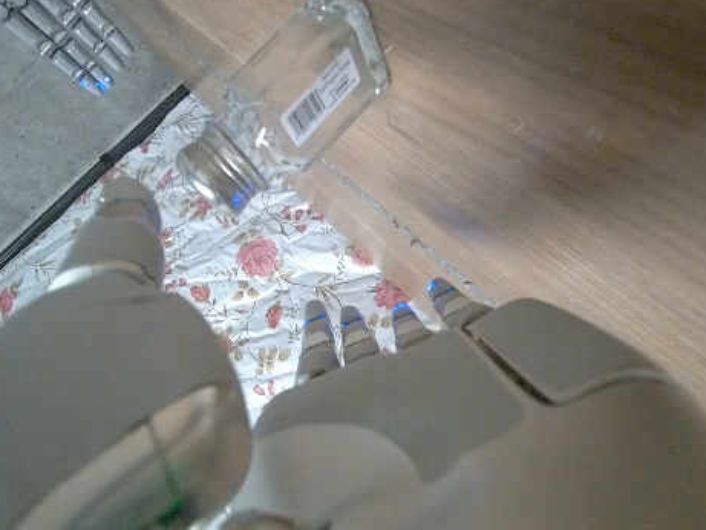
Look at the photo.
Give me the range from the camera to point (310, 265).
about 0.629 metres

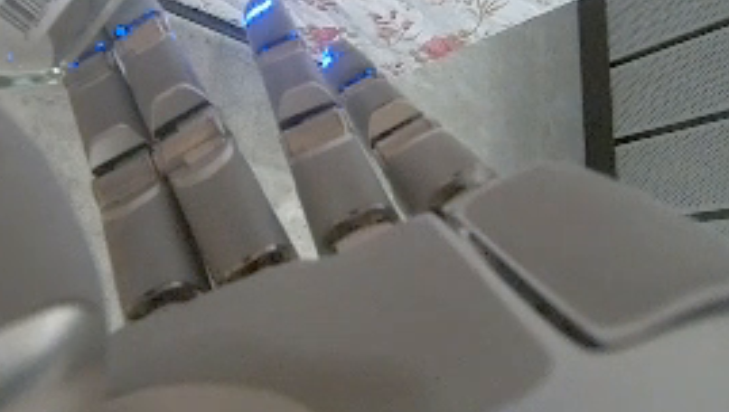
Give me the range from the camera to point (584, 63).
about 1.712 metres

